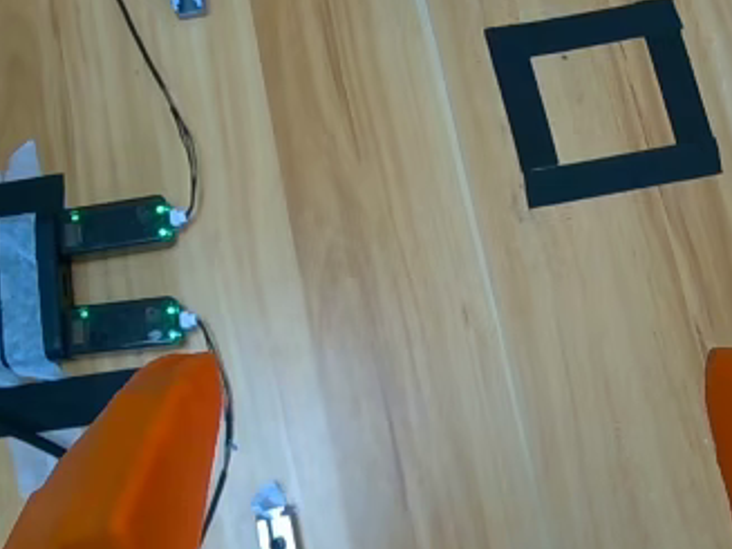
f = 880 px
Guess how far the surface at 598,406 is from the lens. Report lengths in centimetres. Tell me briefly.
=> 41.5 centimeters, roughly.
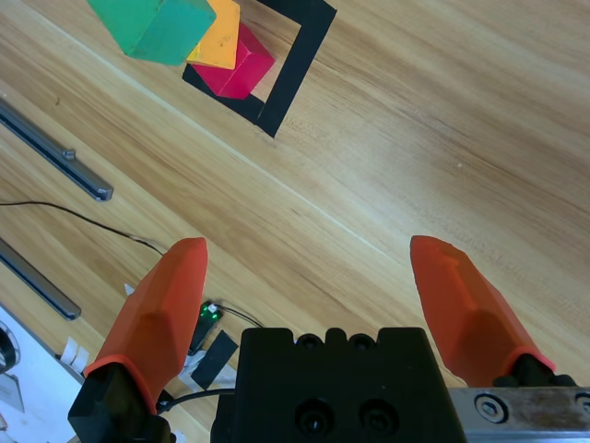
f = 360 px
Guess how far the surface at 228,143 is from the lens. Report lengths in centimetres. Tell me briefly.
=> 31.4 centimeters, roughly.
